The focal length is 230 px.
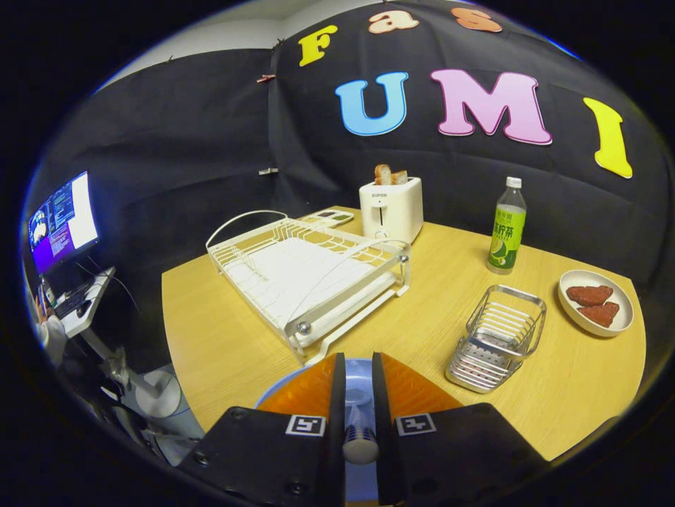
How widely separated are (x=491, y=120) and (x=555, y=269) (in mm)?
494

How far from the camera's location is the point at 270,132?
0.98 m

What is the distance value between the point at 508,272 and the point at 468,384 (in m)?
0.30

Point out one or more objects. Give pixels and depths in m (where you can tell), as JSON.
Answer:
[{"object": "bench", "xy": [242, 339], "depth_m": 0.338}, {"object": "dish rack", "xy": [306, 271], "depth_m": 0.482}, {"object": "bottle", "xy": [508, 229], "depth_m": 0.338}, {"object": "blue plate", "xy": [355, 377]}, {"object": "spoon handle", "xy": [359, 440]}, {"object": "toaster", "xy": [391, 208], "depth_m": 0.486}]

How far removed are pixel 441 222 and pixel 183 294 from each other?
2.714 ft

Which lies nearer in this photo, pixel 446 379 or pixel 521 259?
pixel 446 379

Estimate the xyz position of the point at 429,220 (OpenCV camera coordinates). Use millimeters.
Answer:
(315, -133, 748)

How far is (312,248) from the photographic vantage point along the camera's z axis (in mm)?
583

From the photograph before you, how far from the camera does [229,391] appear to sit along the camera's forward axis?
23.6 cm

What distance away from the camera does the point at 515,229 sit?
1.081 feet

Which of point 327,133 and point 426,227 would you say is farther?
point 327,133

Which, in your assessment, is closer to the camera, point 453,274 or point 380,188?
point 453,274

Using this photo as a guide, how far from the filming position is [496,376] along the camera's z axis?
164 mm

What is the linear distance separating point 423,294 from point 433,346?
12.7 cm

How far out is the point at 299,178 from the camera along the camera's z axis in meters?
1.06

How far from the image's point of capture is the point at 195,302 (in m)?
0.47

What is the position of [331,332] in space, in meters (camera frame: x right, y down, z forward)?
(-0.011, 0.131, 0.317)

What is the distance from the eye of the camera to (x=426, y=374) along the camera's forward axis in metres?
0.23
